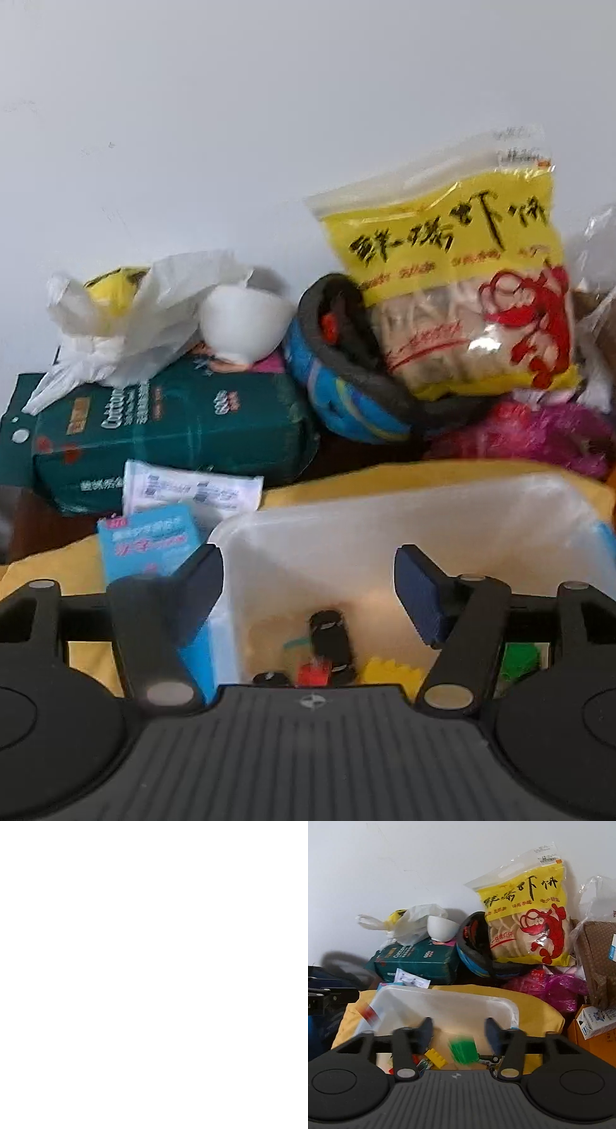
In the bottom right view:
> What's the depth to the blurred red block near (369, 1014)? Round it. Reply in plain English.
The blurred red block near (369, 1014) has a depth from the camera of 30 cm.
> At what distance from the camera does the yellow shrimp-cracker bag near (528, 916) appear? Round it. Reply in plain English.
The z-distance from the camera to the yellow shrimp-cracker bag near (528, 916) is 36 cm.
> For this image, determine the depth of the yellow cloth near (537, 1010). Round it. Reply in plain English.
From where the picture was taken, the yellow cloth near (537, 1010) is about 32 cm away.
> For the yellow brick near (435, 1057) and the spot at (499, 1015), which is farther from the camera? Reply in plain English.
Measured from the camera, the farther of the yellow brick near (435, 1057) and the spot at (499, 1015) is the yellow brick near (435, 1057).
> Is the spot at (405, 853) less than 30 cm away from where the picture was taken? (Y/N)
N
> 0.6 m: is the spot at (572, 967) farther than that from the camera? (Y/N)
N
